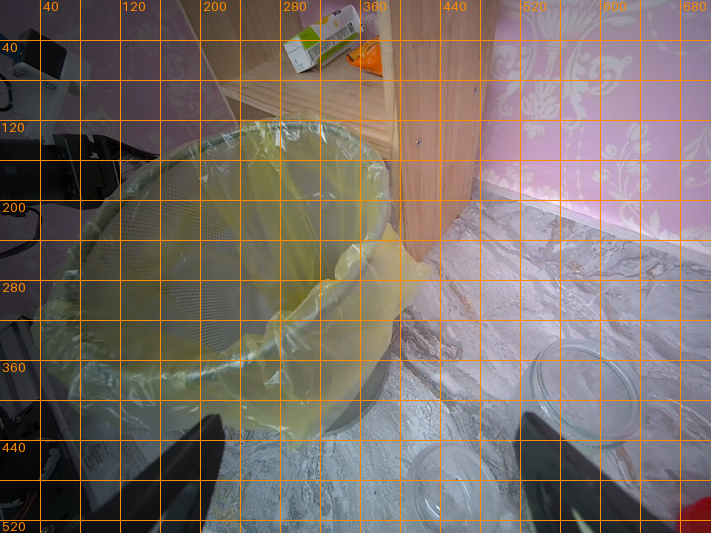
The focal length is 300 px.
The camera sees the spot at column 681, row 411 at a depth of 32.3cm.
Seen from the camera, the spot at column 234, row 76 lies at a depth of 52.7cm.
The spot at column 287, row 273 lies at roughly 39.4cm from the camera.
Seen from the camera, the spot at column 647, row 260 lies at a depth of 43.0cm.
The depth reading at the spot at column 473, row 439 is 34.4cm.
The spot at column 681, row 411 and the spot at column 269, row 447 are 47.6cm apart.
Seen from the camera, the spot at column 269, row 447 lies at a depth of 37.8cm.
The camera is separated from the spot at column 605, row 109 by 40.3cm.
